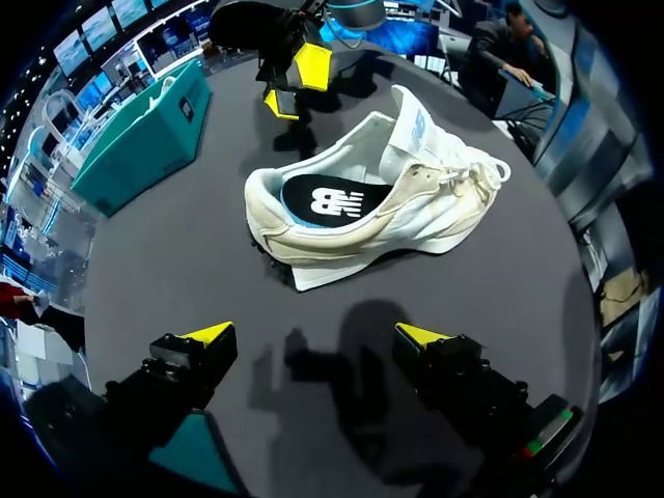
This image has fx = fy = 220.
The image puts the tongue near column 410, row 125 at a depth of 11 cm.
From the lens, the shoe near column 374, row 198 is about 19 cm away.
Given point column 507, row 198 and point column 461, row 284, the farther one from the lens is point column 507, row 198.
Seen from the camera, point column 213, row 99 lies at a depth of 46 cm.
